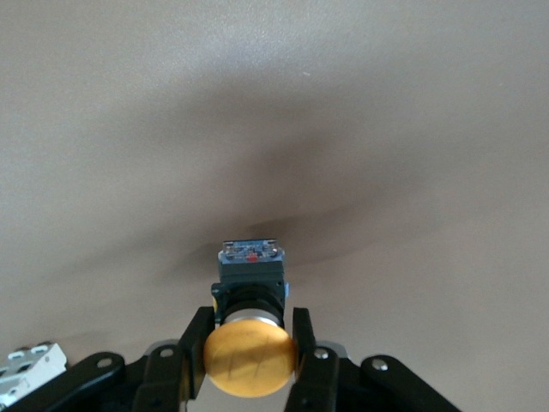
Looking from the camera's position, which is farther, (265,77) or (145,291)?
(145,291)

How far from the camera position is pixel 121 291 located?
22.0 centimetres

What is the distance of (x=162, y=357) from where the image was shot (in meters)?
0.114

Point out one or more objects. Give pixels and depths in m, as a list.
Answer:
- yellow button (250, 359): 0.129 m

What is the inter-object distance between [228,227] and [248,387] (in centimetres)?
9.8

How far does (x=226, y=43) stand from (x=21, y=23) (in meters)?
0.102

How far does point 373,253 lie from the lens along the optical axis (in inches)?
8.54

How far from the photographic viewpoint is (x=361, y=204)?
20.5cm

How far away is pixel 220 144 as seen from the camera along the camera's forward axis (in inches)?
7.45

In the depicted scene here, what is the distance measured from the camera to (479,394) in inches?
10.44

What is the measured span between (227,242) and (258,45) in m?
0.110

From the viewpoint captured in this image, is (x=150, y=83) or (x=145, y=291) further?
(x=145, y=291)

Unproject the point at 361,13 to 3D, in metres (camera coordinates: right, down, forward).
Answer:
(0.044, -0.099, 0.169)

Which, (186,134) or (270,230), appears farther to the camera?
(270,230)

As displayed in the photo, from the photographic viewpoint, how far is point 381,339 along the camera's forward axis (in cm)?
24.2

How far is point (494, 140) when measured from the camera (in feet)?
0.637

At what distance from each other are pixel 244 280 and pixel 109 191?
10.0 cm

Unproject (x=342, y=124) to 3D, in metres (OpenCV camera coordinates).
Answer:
(0.037, -0.047, 0.188)
